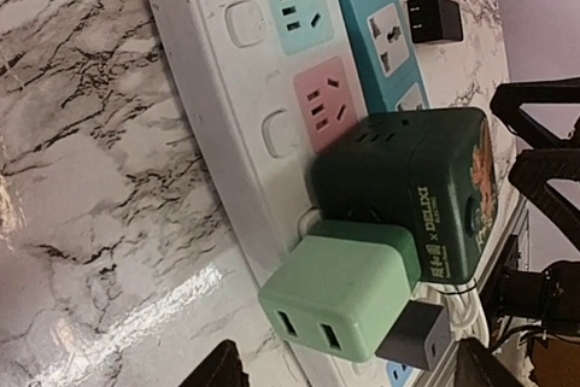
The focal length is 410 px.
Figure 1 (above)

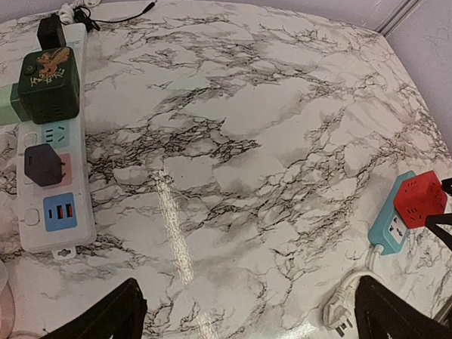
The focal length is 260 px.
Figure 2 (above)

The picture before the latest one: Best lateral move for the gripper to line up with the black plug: right.
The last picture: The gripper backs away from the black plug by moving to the right.
